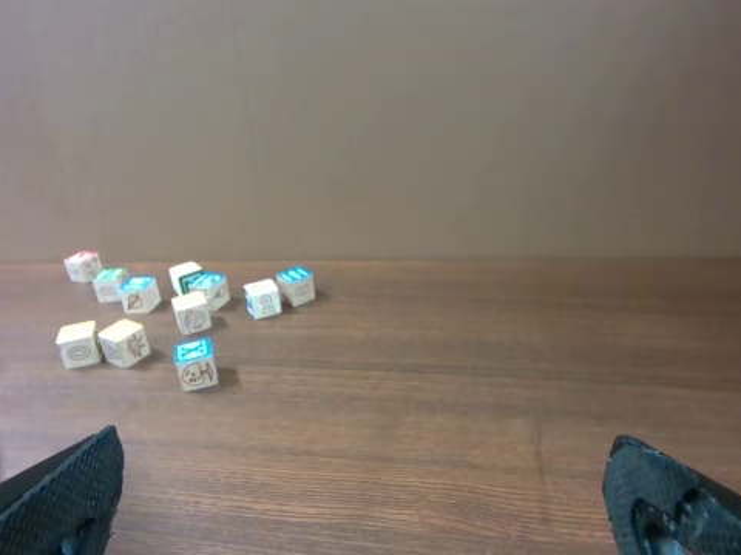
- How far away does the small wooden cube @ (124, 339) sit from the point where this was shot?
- 44.7 cm
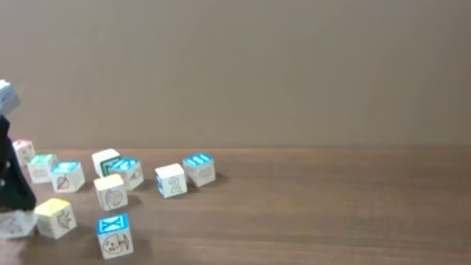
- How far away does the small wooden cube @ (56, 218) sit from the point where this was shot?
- 45.1 cm
